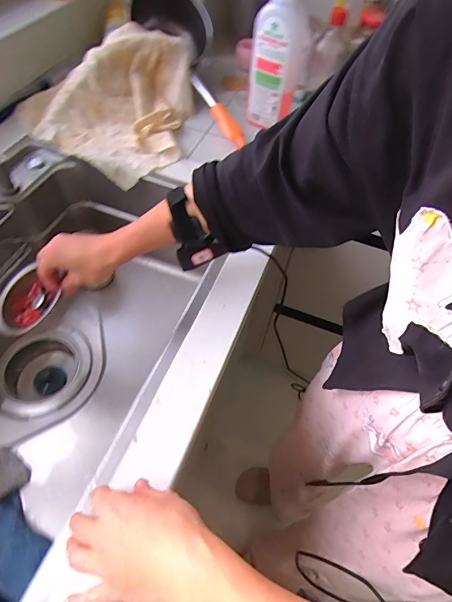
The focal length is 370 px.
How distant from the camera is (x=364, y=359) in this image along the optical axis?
45.0 cm

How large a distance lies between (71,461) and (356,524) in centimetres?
45.4

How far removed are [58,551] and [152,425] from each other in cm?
14.6

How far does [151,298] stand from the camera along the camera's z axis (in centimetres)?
76.2

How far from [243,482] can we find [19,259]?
879 millimetres

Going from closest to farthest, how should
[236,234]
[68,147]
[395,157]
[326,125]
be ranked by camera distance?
[395,157], [326,125], [236,234], [68,147]

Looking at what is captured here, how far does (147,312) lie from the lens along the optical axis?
0.76m

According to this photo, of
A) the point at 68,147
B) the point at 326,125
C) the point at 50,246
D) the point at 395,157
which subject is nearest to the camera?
the point at 395,157

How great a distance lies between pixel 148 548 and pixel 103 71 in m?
0.79

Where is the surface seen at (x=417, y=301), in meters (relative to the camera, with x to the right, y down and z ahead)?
(0.142, 0.001, 0.275)

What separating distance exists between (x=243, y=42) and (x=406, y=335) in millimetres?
845

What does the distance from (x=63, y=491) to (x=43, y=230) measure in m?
0.47

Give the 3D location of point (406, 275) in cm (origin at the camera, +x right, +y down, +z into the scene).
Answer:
(13.3, -1.9, 27.4)

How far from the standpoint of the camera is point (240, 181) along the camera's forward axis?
39.4cm

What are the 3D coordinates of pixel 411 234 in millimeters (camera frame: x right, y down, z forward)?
(130, -47, 261)

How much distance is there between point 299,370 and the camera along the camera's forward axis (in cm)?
84.6

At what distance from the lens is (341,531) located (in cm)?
54.2

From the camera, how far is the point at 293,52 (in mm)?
654

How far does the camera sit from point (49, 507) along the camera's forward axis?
0.60 metres

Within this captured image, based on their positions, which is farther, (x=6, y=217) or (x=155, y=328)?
(x=155, y=328)

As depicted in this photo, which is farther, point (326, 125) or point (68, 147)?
point (68, 147)

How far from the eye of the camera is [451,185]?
0.22m

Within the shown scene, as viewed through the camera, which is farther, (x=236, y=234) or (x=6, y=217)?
(x=6, y=217)
